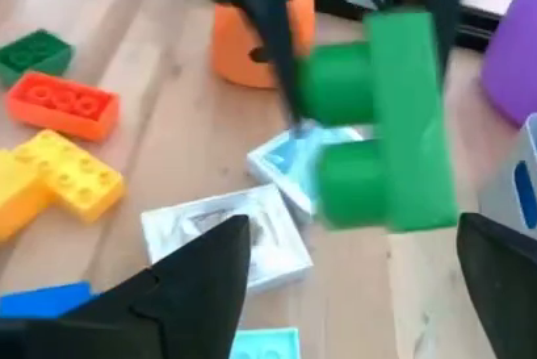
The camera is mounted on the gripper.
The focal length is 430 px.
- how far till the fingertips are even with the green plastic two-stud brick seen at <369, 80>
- Approx. 2.6 cm
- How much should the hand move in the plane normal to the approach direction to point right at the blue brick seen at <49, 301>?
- 13.8 cm to the left, 8.1 cm down
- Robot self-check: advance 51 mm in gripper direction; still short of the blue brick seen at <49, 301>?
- Yes
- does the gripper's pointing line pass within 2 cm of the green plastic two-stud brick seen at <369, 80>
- No
